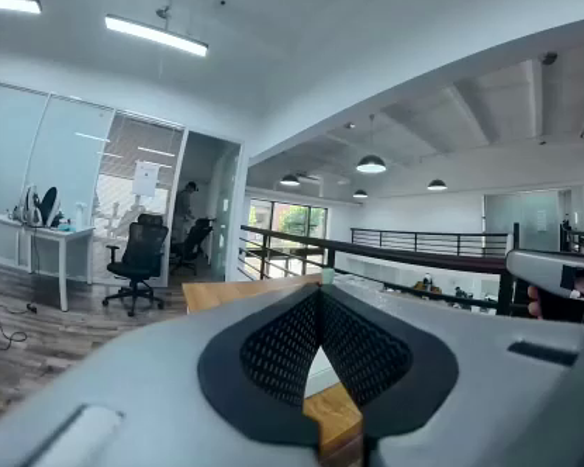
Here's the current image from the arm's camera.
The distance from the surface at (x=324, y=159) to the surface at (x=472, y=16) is 626 cm.
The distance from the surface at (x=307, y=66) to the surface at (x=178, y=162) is 226 cm.
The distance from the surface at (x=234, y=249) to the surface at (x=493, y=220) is 744 cm.
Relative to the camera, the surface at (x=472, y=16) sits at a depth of 59 cm.
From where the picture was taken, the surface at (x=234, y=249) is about 346 cm away.
